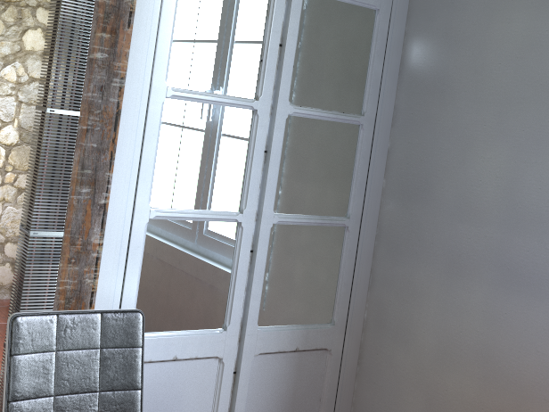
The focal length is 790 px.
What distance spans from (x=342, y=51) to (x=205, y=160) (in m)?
0.77

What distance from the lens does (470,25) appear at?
10.1ft

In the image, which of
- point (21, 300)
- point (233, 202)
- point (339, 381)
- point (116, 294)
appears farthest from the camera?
point (339, 381)

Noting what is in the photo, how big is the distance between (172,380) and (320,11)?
152 centimetres

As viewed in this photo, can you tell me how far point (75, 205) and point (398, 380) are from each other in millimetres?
1550

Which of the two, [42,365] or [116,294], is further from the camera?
[116,294]

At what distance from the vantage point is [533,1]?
2.87 metres

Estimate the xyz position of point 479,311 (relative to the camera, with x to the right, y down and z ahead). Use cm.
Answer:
(76, 38, 304)

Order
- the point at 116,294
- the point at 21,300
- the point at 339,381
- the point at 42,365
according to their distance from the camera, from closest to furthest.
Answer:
the point at 42,365, the point at 21,300, the point at 116,294, the point at 339,381

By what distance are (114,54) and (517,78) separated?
1.46 meters

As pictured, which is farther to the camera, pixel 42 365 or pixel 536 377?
pixel 536 377

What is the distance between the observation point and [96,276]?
2687mm

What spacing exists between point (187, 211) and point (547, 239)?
1.26 metres

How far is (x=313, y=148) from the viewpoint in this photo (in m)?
3.18

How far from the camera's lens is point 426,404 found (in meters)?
3.23

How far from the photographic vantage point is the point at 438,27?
127 inches

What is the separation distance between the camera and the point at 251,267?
3113 millimetres

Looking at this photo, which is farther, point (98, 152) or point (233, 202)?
point (233, 202)

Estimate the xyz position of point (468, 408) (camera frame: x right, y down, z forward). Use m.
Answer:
(0.71, 0.74, 3.07)

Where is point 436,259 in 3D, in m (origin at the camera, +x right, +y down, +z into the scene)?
(0.63, 0.21, 3.20)

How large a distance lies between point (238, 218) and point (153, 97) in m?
0.59

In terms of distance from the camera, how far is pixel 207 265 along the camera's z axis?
9.77ft

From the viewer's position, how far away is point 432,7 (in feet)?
10.6
